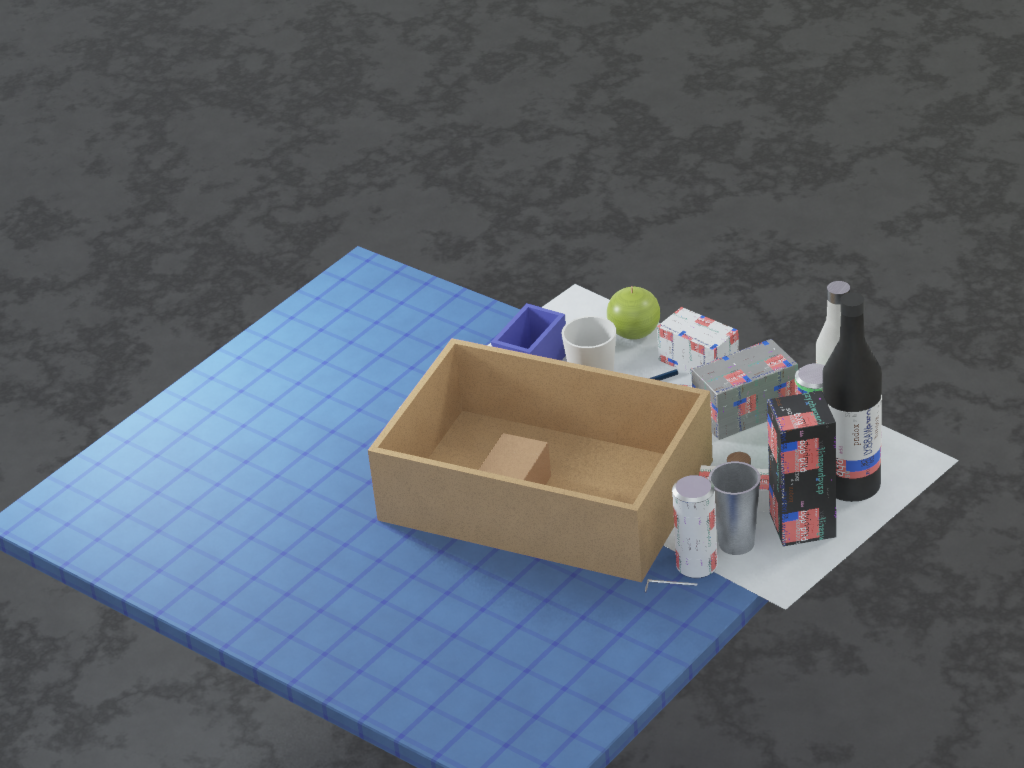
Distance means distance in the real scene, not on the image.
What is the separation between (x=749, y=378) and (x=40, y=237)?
2.18 meters

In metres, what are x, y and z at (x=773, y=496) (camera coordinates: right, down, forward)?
(0.339, 0.146, 3.392)

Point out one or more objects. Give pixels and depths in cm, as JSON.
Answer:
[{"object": "box", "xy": [802, 467], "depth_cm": 331.2}]

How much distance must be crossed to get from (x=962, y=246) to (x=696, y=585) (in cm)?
186.2

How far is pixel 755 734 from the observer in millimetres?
4017

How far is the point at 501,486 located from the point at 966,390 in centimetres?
154.4

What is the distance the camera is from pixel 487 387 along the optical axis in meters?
3.62

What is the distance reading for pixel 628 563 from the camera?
3342 millimetres

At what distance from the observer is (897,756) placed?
3957 millimetres

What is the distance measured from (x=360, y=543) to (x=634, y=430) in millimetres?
406

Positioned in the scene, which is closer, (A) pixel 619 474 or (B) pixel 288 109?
(A) pixel 619 474

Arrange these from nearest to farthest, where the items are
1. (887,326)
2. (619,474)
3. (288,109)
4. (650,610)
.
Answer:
(650,610) → (619,474) → (887,326) → (288,109)

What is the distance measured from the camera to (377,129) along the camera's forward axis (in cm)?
552.0

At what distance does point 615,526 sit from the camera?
3.31 metres

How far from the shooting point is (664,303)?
16.202 feet

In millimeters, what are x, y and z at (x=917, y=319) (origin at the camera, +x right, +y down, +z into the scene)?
(751, -119, 4836)

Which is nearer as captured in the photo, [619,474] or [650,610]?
[650,610]

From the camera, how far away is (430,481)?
340.5 cm
